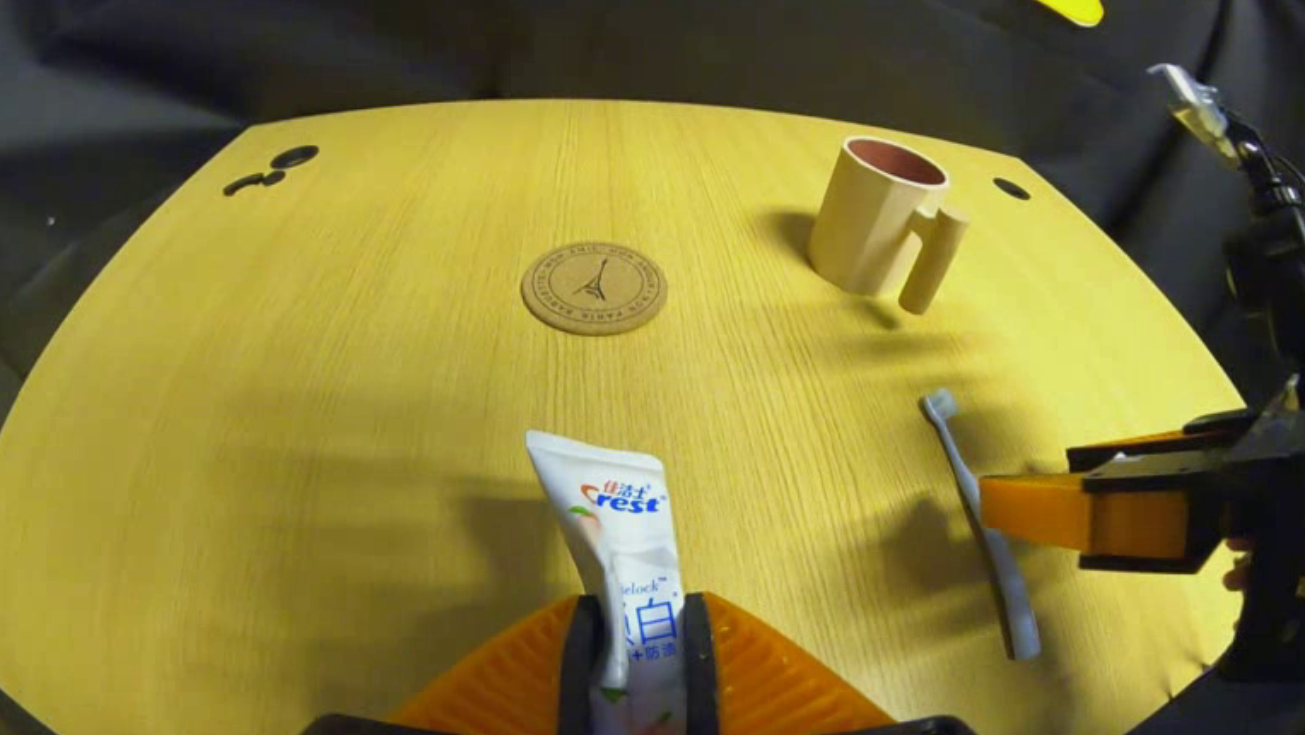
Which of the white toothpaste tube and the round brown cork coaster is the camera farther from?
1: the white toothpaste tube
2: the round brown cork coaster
2
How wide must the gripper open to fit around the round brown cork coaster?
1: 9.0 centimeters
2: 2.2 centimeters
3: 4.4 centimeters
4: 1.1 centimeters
1
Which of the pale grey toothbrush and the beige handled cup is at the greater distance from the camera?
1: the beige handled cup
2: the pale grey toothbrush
1
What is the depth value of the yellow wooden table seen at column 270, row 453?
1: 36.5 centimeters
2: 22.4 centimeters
2
